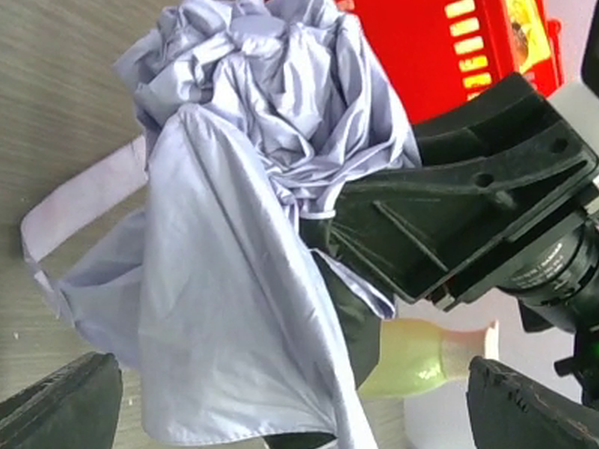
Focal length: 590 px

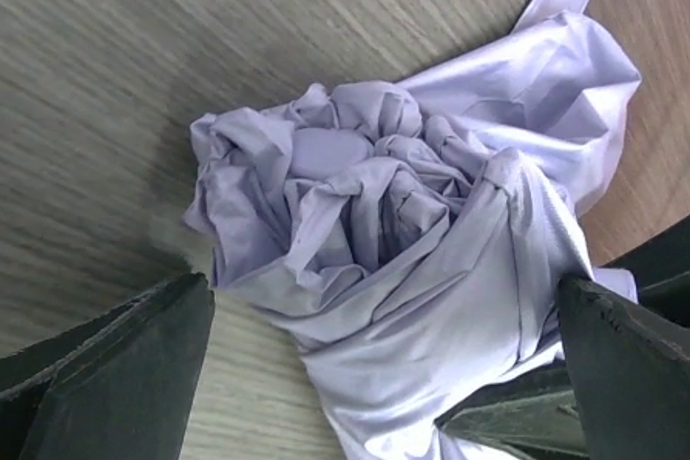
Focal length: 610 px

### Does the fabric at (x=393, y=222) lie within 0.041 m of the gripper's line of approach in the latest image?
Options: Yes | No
Yes

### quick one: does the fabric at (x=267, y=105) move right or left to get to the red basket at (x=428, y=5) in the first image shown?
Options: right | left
right

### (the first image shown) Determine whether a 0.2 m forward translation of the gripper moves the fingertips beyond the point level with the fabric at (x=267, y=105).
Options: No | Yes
Yes

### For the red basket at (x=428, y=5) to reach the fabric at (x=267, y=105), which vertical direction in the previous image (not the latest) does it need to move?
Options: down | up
down

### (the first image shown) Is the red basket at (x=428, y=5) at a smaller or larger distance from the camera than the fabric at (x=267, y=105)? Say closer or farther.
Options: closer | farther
farther

